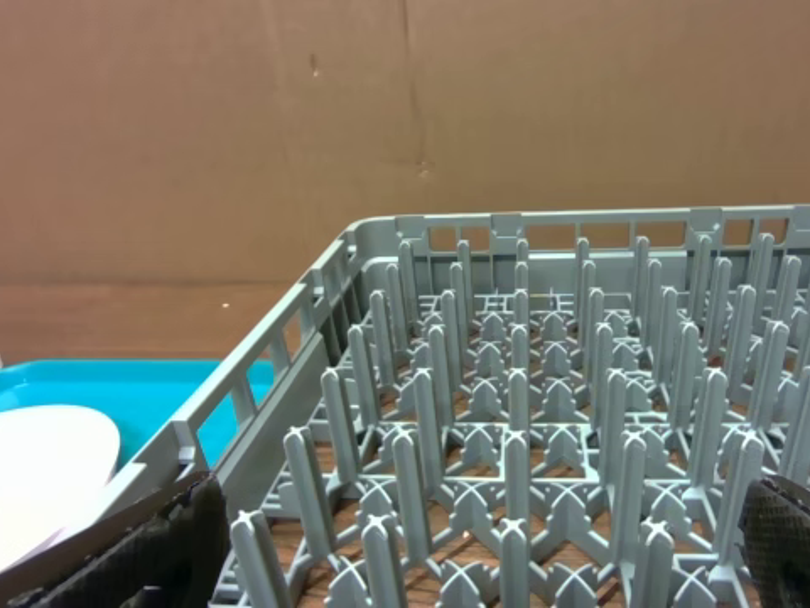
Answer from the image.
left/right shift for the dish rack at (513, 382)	right 1.5 cm
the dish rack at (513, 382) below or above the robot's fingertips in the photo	above
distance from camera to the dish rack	29.5 cm
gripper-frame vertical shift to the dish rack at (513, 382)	down 9.1 cm
